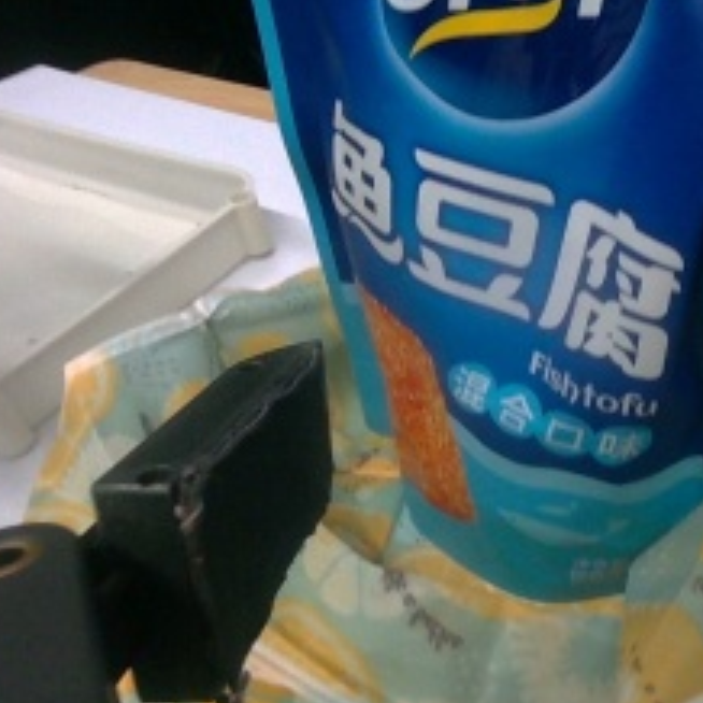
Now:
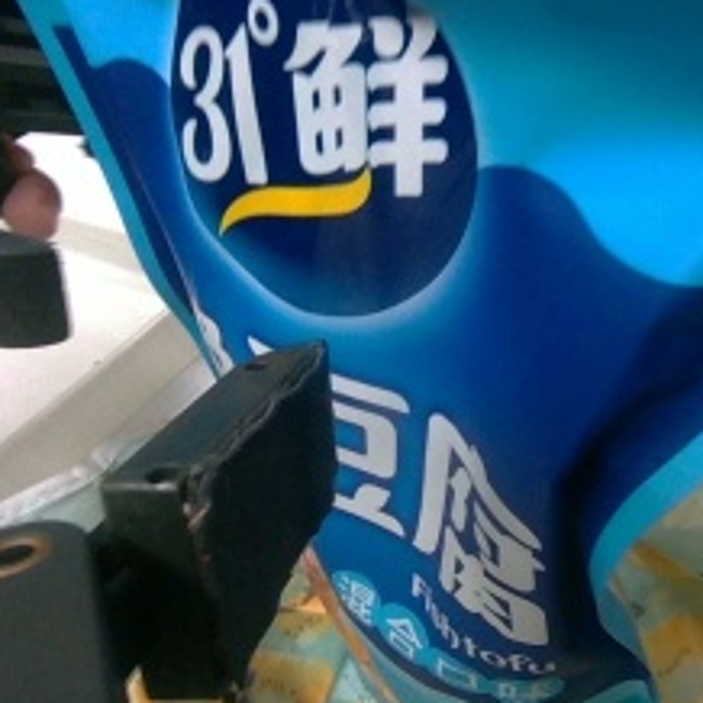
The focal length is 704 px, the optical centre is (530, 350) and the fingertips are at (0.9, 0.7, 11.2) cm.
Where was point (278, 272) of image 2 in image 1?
[459, 87]
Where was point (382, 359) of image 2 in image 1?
[539, 157]
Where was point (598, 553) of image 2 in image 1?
out of view
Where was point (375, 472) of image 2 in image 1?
[512, 262]
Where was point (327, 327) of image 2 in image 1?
[497, 130]
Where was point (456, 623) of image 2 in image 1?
[579, 375]
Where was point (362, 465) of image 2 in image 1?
[501, 257]
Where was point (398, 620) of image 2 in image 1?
[512, 398]
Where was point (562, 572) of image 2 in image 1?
[691, 295]
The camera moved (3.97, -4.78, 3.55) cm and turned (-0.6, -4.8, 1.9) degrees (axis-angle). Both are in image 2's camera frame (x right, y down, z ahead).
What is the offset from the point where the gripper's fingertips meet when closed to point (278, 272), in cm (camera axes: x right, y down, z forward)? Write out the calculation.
Same point in image 1: (459, 87)
Lens distortion: small
With the camera's turn undone = (459, 87) rotated by (0.6, 4.8, -1.9) degrees = (509, 82)
Disparity in x = 509 − 278 = 231 px
Pixels from centre = 509 − 530 = -21 px
Depth = (focal length × move right − pixels from centre × move ahead) ÷ disparity = (704 × 3.97 − (-21) × 3.55) ÷ 231 = (2794.88 − (-74.55)) ÷ 231 = 2869.43 ÷ 231 = 12.4 cm
Right of the camera = (x − centre x) × depth ÷ focal length = (278 − 530) × 12.4 ÷ 704 = -4.4 cm
Down from the camera = (y − centre y) × depth ÷ focal length = (272 − 350) × 12.4 ÷ 704 = -1.4 cm
From the fingertips = (right, down, depth) − fingertips = (-4.4, -1.4, 12.4) − (0.9, 0.7, 11.2) = (-5.3, -2.1, 1.2) cm
Would closing now pinch that exact spot? no
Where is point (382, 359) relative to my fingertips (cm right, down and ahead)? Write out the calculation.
Same point in image 1: (539, 157)
Lens distortion: small
With the camera's turn undone = (539, 157) rotated by (0.6, 4.8, -1.9) degrees = (592, 147)
Disparity in y = 147 − 359 = -212 px
Pixels from centre = 147 − 350 = -203 px
Depth = (focal length × move down − pixels from centre × move ahead) ÷ disparity = (704 × (-4.78) − (-203) × 3.55) ÷ (-212) = (-3365.12 − (-720.65)) ÷ (-212) = -2644.47 ÷ (-212) = 12.5 cm
Right of the camera = (x − centre x) × depth ÷ focal length = (382 − 530) × 12.5 ÷ 704 = -2.6 cm
Down from the camera = (y − centre y) × depth ÷ focal length = (359 − 350) × 12.5 ÷ 704 = 0.2 cm
From the fingertips = (right, down, depth) − fingertips = (-2.6, 0.2, 12.5) − (0.9, 0.7, 11.2) = (-3.5, -0.5, 1.3) cm
Would closing now pinch that exact spot? maybe
